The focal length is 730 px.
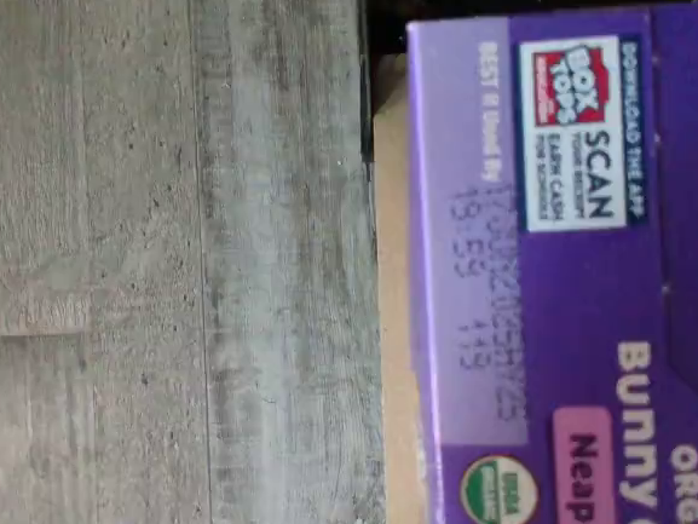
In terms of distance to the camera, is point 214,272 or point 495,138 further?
point 214,272

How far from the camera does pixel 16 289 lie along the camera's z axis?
374mm

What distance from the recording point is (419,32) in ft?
0.321

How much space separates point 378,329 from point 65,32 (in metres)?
0.220

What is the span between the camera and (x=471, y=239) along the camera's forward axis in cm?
9.7

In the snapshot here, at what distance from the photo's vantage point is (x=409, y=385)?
298 mm

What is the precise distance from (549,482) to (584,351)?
0.70 inches

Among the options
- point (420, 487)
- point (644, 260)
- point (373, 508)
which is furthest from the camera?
point (373, 508)

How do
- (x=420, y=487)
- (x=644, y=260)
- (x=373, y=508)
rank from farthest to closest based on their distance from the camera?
(x=373, y=508) > (x=420, y=487) > (x=644, y=260)

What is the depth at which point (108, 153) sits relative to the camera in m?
0.375

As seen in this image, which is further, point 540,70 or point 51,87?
point 51,87

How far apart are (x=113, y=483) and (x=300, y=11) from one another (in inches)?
10.12

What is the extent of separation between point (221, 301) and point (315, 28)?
0.483ft

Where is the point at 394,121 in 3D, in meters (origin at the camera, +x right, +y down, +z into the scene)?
(0.019, -0.057, 0.299)

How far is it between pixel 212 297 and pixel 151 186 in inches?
2.52

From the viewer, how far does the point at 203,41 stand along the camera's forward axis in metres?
0.376

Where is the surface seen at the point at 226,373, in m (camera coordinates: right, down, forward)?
(-0.062, 0.057, 0.371)

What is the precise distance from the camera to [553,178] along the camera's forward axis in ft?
0.312

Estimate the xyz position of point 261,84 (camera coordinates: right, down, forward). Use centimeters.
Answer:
(-4.4, -9.1, 37.5)

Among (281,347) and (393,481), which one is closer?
(393,481)

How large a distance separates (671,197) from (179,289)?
1.008 feet

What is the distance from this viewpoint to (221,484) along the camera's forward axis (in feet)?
1.211

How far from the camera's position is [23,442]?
372 millimetres
